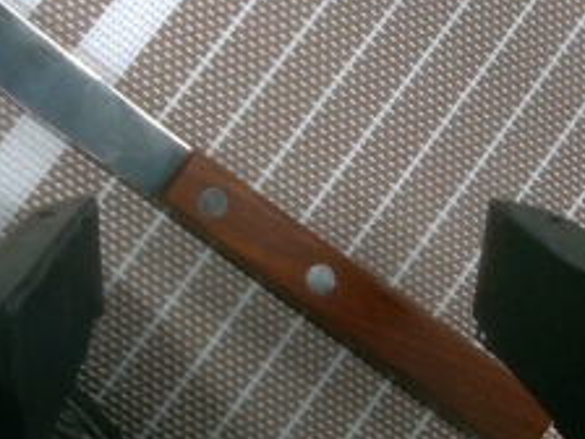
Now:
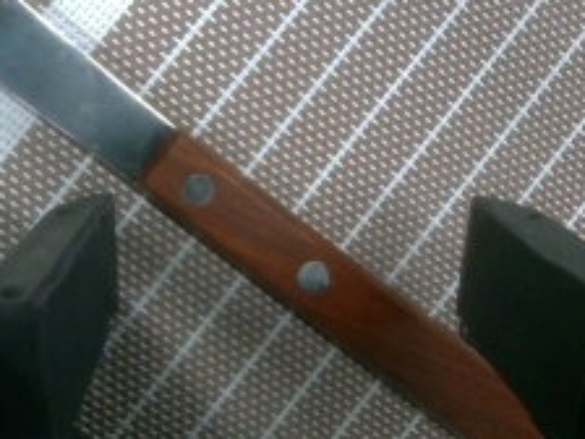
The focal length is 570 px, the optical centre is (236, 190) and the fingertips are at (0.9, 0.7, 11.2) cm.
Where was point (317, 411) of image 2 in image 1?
[331, 410]
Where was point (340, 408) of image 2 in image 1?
[353, 407]
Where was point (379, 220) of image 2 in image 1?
[381, 228]
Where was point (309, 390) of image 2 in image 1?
[322, 390]
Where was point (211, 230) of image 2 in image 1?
[226, 239]
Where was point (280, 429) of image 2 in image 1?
[297, 429]
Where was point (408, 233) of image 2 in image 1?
[408, 239]
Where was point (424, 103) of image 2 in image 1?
[416, 119]
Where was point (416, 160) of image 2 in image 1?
[412, 172]
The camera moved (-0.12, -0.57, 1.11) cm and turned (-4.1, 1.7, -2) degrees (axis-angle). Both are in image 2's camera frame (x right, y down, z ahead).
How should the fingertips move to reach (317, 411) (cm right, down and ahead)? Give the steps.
Match in image 1: (331, 410)
Lens distortion: small
With the camera's turn undone = (331, 410) rotated by (4.1, -1.7, 2) degrees = (305, 366)
Parallax in y = 366 - 411 = -45 px
Pixels from centre = 366 - 190 = 176 px
Depth = (focal length * move down - pixels from centre * move ahead) / parallax = (570 * (-0.57) - 176 * 1.11) / (-45) = (-324.9 - 195.36) / (-45) = -520.26 / (-45) = 11.6 cm
Right of the camera = (x - centre x) * depth / focal length = (317 - 236) * 11.6 / 570 = 1.6 cm
Down from the camera = (y - centre y) * depth / focal length = (411 - 190) * 11.6 / 570 = 4.5 cm
From the fingertips = (right, down, depth) - fingertips = (1.6, 4.5, 11.6) - (0.9, 0.7, 11.2) = (0.7, 3.8, 0.4) cm
If I closed now, would that point be between the fingertips? no
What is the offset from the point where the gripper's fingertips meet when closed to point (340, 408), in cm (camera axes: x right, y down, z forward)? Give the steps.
Match in image 1: (353, 407)
Lens distortion: small
With the camera's turn undone = (353, 407) rotated by (4.1, -1.7, 2) degrees = (326, 364)
Parallax in y = 364 - 408 = -44 px
Pixels from centre = 364 - 190 = 174 px
Depth = (focal length * move down - pixels from centre * move ahead) / parallax = (570 * (-0.57) - 174 * 1.11) / (-44) = (-324.9 - 193.14) / (-44) = -518.04 / (-44) = 11.8 cm
Right of the camera = (x - centre x) * depth / focal length = (340 - 236) * 11.8 / 570 = 2.2 cm
Down from the camera = (y - centre y) * depth / focal length = (408 - 190) * 11.8 / 570 = 4.5 cm
From the fingertips = (right, down, depth) - fingertips = (2.2, 4.5, 11.8) - (0.9, 0.7, 11.2) = (1.3, 3.8, 0.6) cm
If I closed now, would that point be between the fingertips? no
